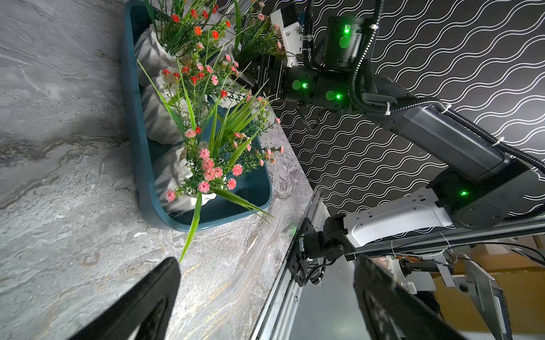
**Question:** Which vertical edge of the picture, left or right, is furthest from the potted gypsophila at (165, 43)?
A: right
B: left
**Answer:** A

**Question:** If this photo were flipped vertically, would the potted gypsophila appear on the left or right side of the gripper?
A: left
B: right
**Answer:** A

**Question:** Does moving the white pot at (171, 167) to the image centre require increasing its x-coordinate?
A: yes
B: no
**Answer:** A

